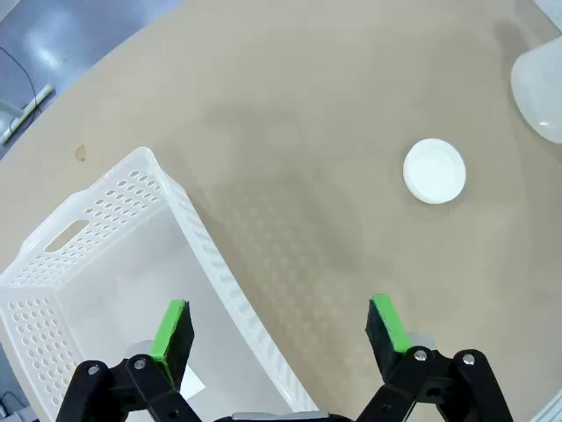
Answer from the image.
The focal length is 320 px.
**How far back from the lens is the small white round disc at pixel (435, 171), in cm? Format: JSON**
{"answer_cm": 24}

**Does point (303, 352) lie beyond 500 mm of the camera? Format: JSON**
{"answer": false}

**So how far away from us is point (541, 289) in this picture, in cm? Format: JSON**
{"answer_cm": 22}

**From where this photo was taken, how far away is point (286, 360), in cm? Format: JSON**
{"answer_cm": 24}

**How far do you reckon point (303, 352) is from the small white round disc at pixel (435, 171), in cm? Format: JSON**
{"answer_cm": 18}

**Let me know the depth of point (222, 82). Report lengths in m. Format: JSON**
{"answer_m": 0.28}

